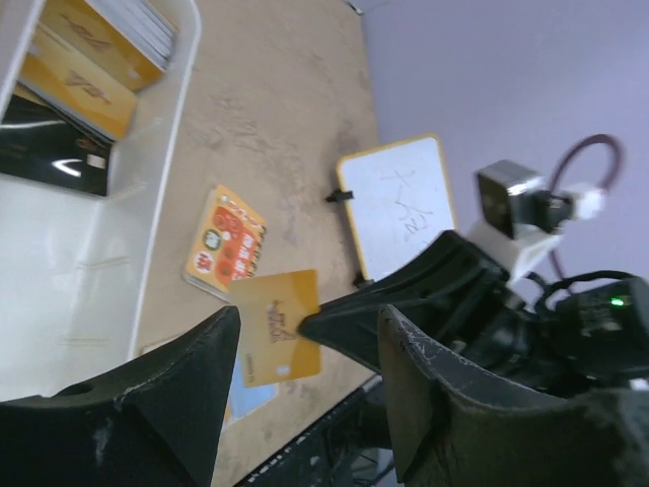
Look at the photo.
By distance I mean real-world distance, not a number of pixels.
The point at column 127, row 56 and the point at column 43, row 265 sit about 6.6 in from each other.
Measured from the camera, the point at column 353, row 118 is 29.1 in away.
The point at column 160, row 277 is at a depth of 13.9 in.
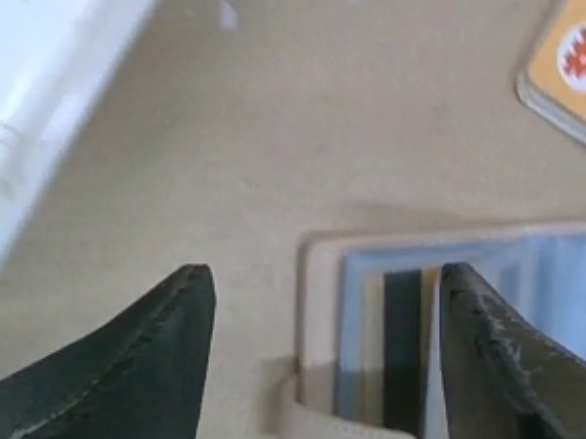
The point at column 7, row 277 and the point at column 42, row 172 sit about 1.1 in from each other.
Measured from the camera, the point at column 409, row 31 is 9.2 in away.
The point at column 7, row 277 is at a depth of 8.6 in.
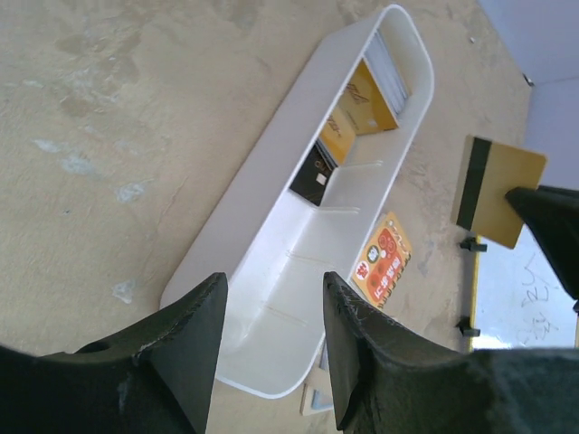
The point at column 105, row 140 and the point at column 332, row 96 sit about 6.4 in from each other.
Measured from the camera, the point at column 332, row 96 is 10.4 in away.
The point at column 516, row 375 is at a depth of 1.3 in.
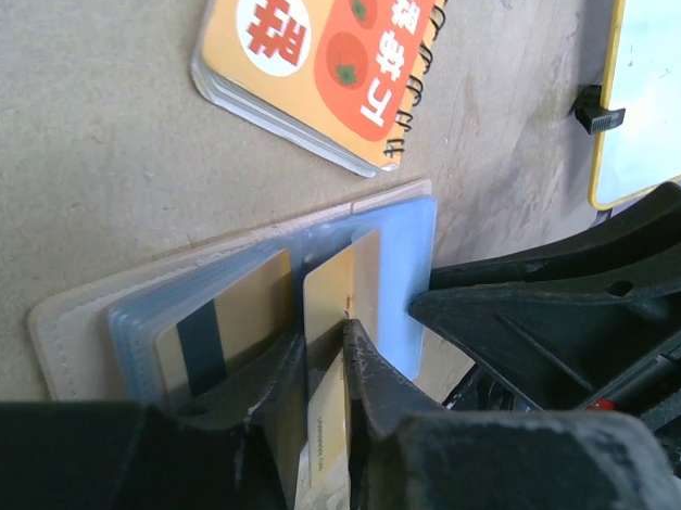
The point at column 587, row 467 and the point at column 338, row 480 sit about 7.8 in from each other.
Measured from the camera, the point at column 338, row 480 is 8.1 in away.
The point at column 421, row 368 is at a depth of 9.7 in.
